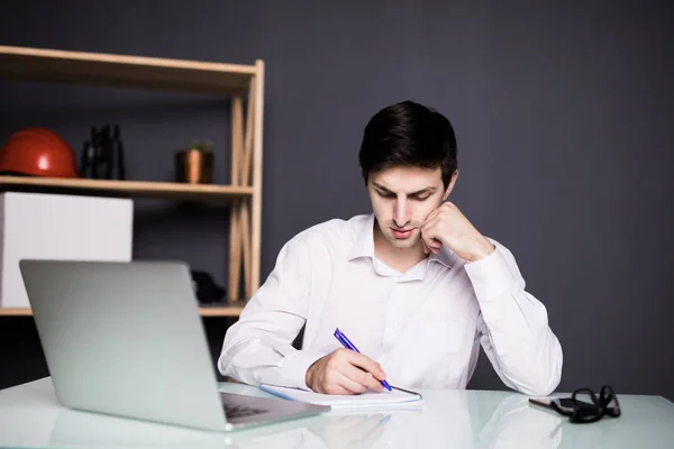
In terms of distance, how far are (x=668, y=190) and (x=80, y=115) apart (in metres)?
2.54

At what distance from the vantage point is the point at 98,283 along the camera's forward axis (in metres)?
0.99

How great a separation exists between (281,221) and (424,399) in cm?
178

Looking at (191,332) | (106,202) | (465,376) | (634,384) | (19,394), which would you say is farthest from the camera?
(634,384)

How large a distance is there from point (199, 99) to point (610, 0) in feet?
6.15

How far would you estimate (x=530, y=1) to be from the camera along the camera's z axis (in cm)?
324

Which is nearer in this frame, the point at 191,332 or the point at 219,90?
the point at 191,332

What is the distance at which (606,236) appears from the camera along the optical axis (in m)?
3.21

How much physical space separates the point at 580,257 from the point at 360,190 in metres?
1.02

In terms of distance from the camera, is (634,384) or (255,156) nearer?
(255,156)

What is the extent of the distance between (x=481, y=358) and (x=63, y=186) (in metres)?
1.80

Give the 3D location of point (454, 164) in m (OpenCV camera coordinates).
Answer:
(0.31, -0.16, 1.95)

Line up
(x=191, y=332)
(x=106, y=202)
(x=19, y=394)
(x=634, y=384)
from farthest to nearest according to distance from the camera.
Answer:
(x=634, y=384) > (x=106, y=202) > (x=19, y=394) > (x=191, y=332)

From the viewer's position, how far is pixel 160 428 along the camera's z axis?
1016mm

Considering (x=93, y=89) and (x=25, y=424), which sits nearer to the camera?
(x=25, y=424)

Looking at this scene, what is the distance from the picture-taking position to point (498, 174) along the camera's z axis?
10.4 feet

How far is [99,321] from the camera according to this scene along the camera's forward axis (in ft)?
3.34

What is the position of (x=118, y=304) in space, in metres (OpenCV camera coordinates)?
(-0.29, 0.11, 0.98)

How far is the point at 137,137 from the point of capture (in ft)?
9.74

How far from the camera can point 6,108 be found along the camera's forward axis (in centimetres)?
289

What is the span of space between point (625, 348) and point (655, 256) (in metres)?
0.43

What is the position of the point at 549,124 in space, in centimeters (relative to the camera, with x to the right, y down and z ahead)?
(94, -44, 321)

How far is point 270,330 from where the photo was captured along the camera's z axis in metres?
1.86
